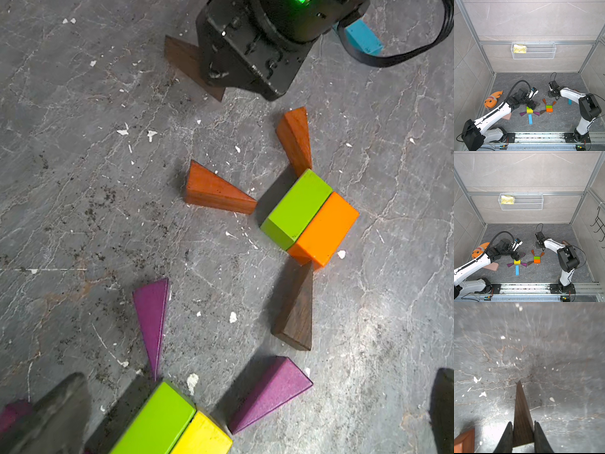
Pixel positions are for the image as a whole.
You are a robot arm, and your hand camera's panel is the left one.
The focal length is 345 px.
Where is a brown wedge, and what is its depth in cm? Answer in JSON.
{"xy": [297, 312], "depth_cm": 25.7}
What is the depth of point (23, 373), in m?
0.233
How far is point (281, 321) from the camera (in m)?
0.265
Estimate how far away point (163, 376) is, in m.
0.250
